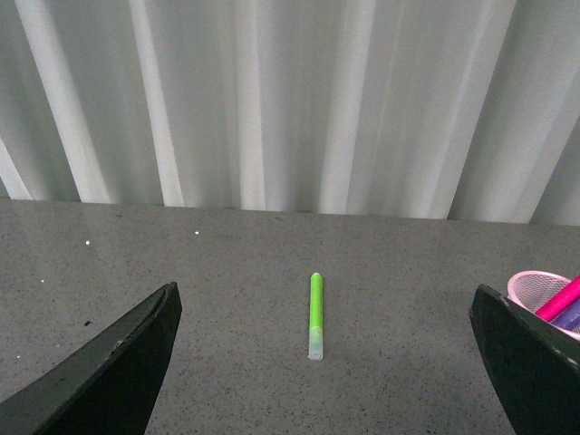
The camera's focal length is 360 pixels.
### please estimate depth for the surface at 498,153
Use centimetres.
about 62.5 cm

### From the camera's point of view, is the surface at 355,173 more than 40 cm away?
yep

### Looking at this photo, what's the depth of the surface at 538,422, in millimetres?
about 76 mm

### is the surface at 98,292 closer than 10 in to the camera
nope

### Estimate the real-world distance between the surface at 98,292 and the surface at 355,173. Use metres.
about 0.437 m

